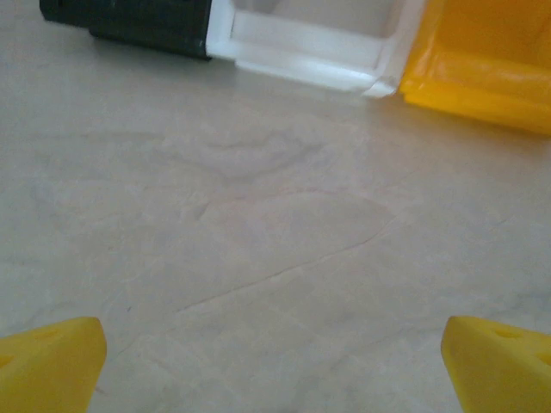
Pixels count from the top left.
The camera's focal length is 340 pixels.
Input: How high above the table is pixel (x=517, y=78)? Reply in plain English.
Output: Relative to the table, the height of pixel (x=517, y=78) is 4.4 cm.
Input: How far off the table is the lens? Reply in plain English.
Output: The lens's height over the table is 14.8 cm.
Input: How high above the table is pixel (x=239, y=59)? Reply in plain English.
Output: Relative to the table, the height of pixel (x=239, y=59) is 2.4 cm.
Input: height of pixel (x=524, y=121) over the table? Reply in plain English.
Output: Pixel (x=524, y=121) is 2.0 cm above the table.
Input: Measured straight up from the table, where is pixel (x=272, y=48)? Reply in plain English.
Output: Measured up from the table, pixel (x=272, y=48) is at 3.3 cm.
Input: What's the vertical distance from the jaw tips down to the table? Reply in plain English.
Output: To bring its tips level with the table, the hand must descend 5.2 cm.
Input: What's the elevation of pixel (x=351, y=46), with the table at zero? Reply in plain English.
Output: Pixel (x=351, y=46) is 4.6 cm above the table.
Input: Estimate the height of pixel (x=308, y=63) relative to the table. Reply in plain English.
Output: Relative to the table, the height of pixel (x=308, y=63) is 3.1 cm.
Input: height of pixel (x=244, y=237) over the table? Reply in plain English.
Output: Relative to the table, the height of pixel (x=244, y=237) is 0.0 cm.
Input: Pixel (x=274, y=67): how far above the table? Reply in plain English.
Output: Relative to the table, the height of pixel (x=274, y=67) is 2.1 cm.
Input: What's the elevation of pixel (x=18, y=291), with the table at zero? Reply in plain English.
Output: Relative to the table, the height of pixel (x=18, y=291) is 0.0 cm.
